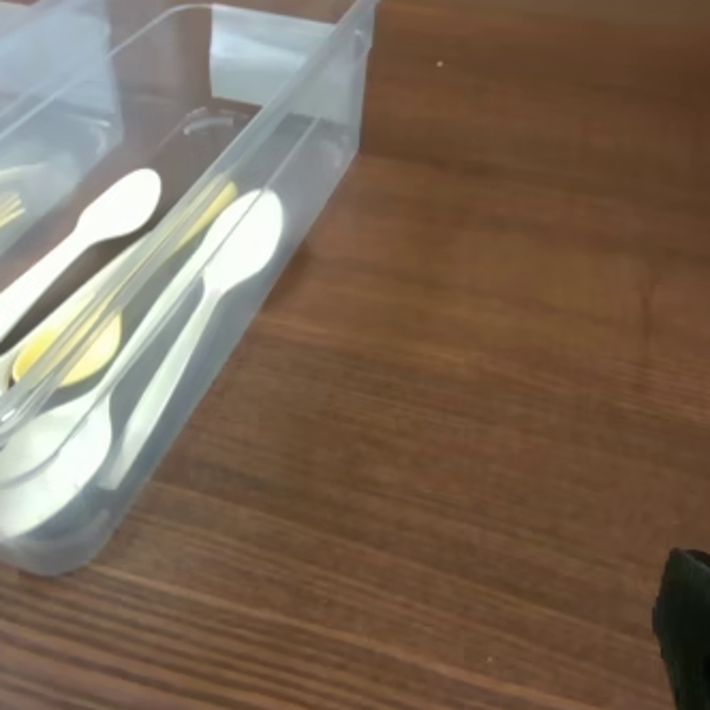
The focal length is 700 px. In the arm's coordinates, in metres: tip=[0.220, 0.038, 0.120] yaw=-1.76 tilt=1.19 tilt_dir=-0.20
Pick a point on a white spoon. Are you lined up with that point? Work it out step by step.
White spoon: pixel (120, 210)
Spot straight below the gripper: below the image
Gap right in the image ≈ -0.103 m
Gap up in the image ≈ 0.250 m
Image right, in the arm's axes = (cos(yaw), sin(yaw)) = (cos(-1.76), sin(-1.76)) = (-0.188, -0.982)
Image up, in the arm's axes = (-sin(yaw), cos(yaw)) = (0.982, -0.188)
Move = gap right * image right + gap up * image up = -0.103 * (-0.188, -0.982) + 0.250 * (0.982, -0.188) = (0.265, 0.054) m
Goal = tip + move = (0.220, 0.038) + (0.265, 0.054) = (0.485, 0.092) m
Length of the move = sqrt(0.265^2 + 0.054^2) = 0.270 m
Lined up (within 0.02 m)? 0.270 >= 0.02, so no
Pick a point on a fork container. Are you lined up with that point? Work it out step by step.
Fork container: pixel (11, 69)
Spot straight below the gripper: below the image
Gap right in the image ≈ -0.141 m
Gap up in the image ≈ 0.259 m
Image right, in the arm's axes = (cos(yaw), sin(yaw)) = (cos(-1.76), sin(-1.76)) = (-0.188, -0.982)
Image up, in the arm's axes = (-sin(yaw), cos(yaw)) = (0.982, -0.188)
Move = gap right * image right + gap up * image up = -0.141 * (-0.188, -0.982) + 0.259 * (0.982, -0.188) = (0.281, 0.090) m
Goal = tip + move = (0.220, 0.038) + (0.281, 0.090) = (0.501, 0.128) m
Length of the move = sqrt(0.281^2 + 0.090^2) = 0.295 m
Lined up (within 0.02 m)? 0.295 >= 0.02, so no
